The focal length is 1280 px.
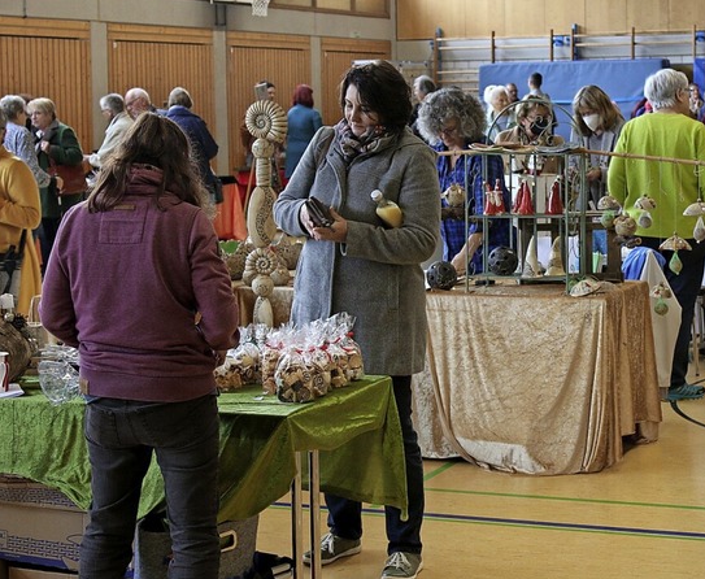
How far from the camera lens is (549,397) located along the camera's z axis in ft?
14.8

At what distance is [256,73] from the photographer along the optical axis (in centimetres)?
1484

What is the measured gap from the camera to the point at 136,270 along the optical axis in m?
2.41

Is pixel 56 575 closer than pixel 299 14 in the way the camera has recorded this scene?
Yes

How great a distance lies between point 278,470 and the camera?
8.81 ft

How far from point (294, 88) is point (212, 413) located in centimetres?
1307

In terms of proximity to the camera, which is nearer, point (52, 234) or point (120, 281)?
point (120, 281)

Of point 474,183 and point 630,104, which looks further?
point 630,104

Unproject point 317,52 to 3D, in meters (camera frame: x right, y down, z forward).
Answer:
(-0.43, -2.90, 15.60)

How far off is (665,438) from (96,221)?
3213mm

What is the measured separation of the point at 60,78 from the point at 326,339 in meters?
10.4

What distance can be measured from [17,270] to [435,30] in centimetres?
1187

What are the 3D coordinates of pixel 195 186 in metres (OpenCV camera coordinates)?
(-0.31, -0.20, 2.51)

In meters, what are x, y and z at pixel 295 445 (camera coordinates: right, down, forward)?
(-0.12, 0.33, 2.70)

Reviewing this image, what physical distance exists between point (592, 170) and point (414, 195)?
130 inches

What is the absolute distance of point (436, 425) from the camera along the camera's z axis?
4.73 metres

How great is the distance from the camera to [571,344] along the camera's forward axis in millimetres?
4452

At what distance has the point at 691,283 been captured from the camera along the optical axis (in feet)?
19.1

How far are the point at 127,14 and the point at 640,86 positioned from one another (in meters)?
5.66

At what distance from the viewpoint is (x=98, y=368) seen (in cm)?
246

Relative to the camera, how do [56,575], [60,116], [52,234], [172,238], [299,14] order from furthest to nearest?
[299,14]
[60,116]
[52,234]
[56,575]
[172,238]

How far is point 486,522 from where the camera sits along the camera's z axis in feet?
13.0

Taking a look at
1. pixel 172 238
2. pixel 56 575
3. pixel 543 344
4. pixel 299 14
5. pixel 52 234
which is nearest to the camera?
pixel 172 238
